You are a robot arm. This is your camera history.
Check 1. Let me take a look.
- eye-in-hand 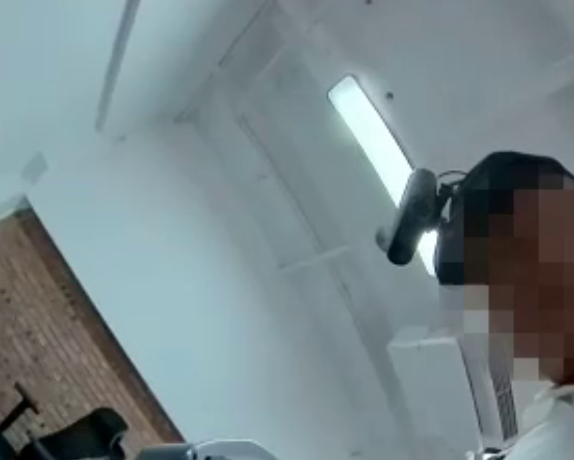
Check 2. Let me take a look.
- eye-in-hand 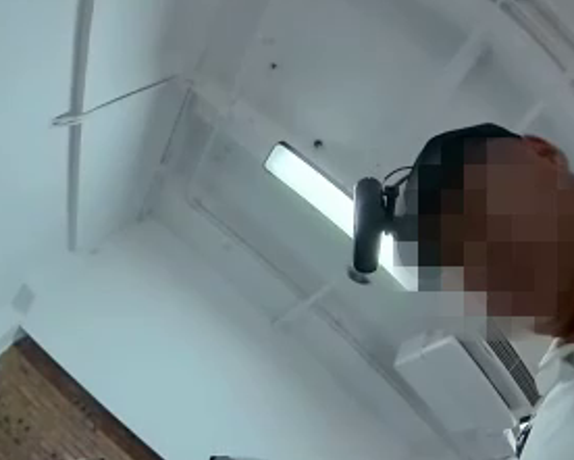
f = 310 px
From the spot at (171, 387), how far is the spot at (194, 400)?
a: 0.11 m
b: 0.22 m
b: 0.22 m
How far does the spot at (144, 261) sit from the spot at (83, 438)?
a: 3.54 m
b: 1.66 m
b: 1.66 m
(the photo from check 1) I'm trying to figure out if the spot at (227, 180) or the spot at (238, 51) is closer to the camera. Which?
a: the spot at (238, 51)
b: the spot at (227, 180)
a: the spot at (238, 51)
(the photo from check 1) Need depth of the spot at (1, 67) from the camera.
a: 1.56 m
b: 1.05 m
b: 1.05 m
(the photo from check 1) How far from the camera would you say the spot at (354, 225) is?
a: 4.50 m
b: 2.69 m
b: 2.69 m
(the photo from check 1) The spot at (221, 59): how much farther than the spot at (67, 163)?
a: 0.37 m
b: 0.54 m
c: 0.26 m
a: 0.37 m
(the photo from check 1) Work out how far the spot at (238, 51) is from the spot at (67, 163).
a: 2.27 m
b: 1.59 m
b: 1.59 m
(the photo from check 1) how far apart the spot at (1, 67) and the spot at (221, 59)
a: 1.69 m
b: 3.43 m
a: 1.69 m
